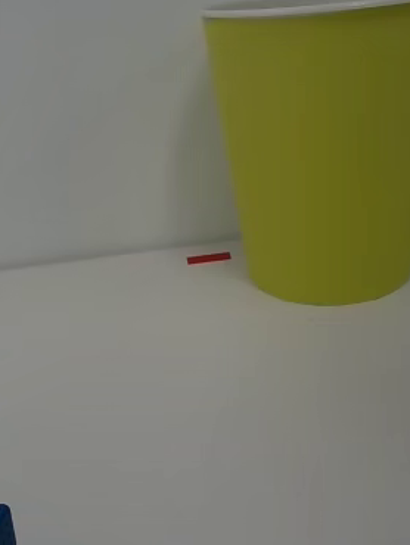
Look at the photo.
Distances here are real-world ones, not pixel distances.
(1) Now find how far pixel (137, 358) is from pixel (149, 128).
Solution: 251 millimetres
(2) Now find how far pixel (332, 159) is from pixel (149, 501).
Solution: 270 millimetres
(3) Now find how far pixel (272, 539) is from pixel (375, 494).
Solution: 65 millimetres
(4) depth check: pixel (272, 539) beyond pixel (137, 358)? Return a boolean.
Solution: False
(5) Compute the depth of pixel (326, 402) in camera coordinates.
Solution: 382 millimetres
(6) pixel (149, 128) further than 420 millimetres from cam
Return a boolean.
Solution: True
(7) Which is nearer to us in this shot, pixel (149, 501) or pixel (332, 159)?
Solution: Pixel (149, 501)
